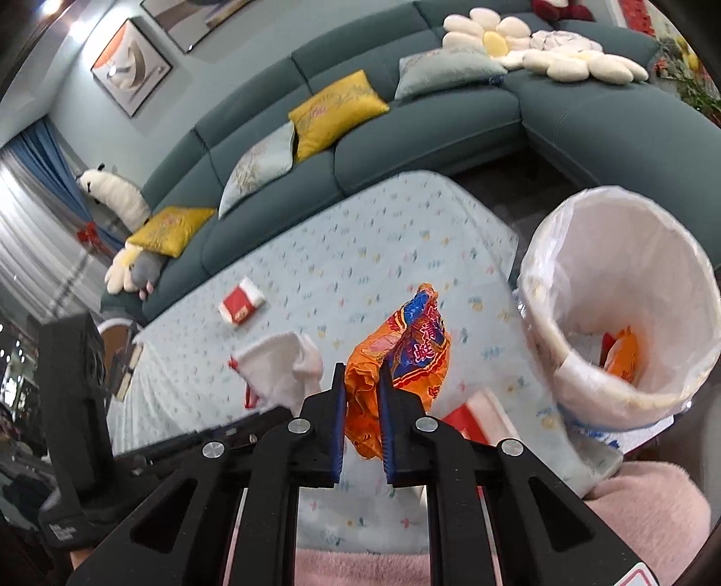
more distant of the spot at pixel (141, 288) / the spot at pixel (452, 244) ... The spot at pixel (141, 288)
nearest pick (the spot at pixel (289, 146), the spot at pixel (367, 107)) ... The spot at pixel (367, 107)
camera distance difference the spot at pixel (476, 137) vs the spot at pixel (267, 341) ... 0.575 m
the spot at pixel (545, 237) distance from lens ... 0.239 m
